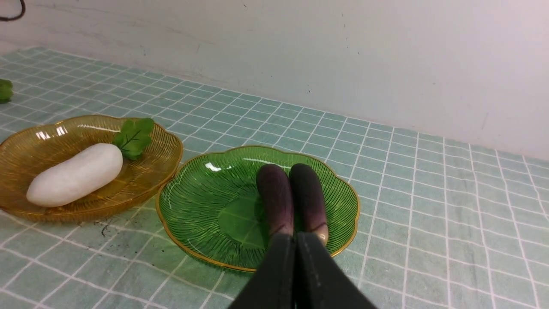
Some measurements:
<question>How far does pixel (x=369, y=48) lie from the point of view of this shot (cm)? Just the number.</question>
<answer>76.5</answer>
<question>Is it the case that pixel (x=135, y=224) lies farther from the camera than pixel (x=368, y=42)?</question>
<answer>nope</answer>
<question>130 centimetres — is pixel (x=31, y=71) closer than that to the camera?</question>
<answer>yep</answer>
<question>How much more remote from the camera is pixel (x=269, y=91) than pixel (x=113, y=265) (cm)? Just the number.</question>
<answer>45.8</answer>
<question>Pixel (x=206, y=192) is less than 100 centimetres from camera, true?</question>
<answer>yep</answer>
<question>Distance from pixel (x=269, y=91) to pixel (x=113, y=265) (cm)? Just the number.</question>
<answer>55.5</answer>
